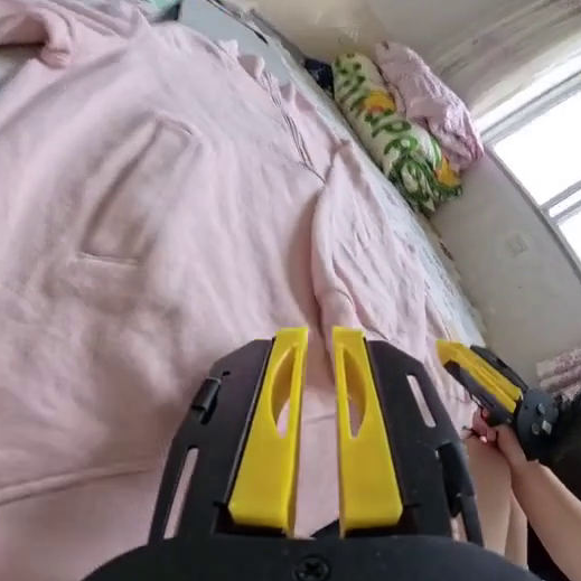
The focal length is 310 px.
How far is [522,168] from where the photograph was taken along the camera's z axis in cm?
224.4

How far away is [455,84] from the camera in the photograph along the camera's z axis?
2.40 meters

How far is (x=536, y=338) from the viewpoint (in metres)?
1.65

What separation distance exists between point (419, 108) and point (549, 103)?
1.70 metres

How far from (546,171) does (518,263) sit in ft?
3.50

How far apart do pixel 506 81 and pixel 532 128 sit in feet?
1.78

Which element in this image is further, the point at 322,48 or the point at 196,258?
the point at 322,48

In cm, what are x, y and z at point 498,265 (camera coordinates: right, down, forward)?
(149.3, -21.1, 196.1)

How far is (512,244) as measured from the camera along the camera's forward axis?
75.50 inches

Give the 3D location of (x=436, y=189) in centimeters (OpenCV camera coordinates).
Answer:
(108.5, -78.9, 217.5)

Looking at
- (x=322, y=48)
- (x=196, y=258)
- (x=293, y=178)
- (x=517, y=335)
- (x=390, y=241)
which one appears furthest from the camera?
(x=322, y=48)

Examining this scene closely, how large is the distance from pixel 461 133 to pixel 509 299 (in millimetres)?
1227

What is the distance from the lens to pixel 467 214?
220.5 cm

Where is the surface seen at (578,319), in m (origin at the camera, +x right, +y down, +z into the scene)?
(1.838, 0.136, 1.477)

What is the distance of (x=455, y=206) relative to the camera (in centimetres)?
228.9

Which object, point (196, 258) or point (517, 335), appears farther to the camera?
point (517, 335)

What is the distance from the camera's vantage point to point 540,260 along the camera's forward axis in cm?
175.3

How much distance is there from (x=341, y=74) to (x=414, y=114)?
2.851 feet

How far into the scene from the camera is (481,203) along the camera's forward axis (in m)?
2.13

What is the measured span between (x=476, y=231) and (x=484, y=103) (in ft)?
4.08

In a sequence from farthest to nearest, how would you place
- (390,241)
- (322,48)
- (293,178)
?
(322,48) > (390,241) > (293,178)

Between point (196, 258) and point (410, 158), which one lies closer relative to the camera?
point (196, 258)

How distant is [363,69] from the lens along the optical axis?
7.220 feet
